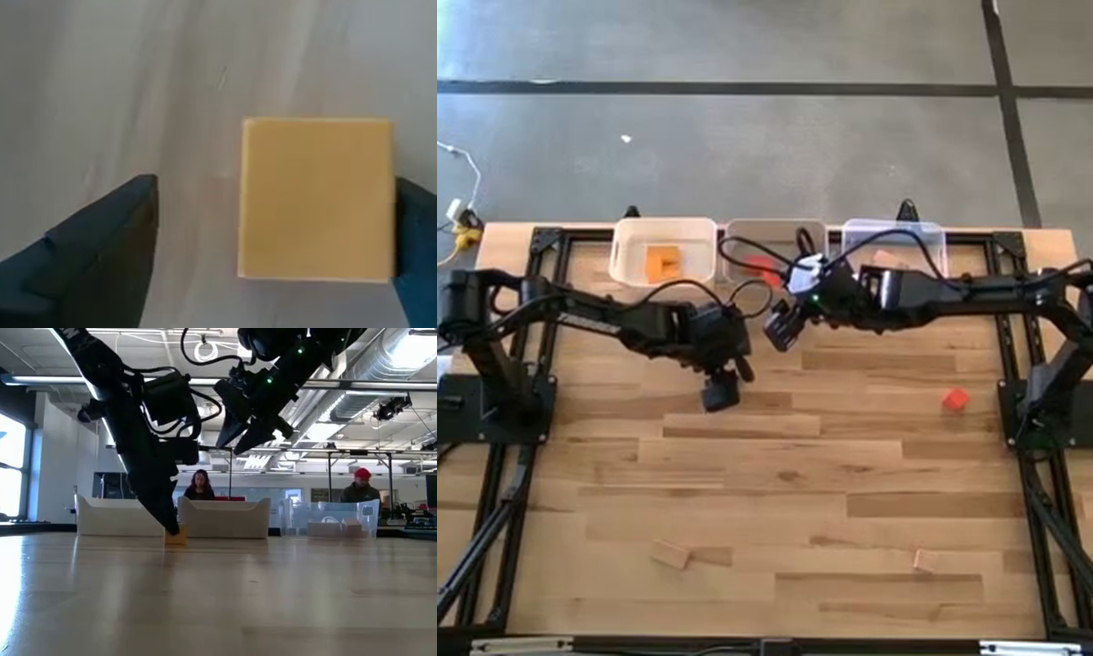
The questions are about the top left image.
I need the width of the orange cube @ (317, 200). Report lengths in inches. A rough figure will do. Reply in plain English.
Side to side, the width of the orange cube @ (317, 200) is about 1 in.
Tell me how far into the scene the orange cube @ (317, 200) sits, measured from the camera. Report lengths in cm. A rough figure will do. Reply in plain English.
The estimated depth of the orange cube @ (317, 200) from the camera is 10 cm.
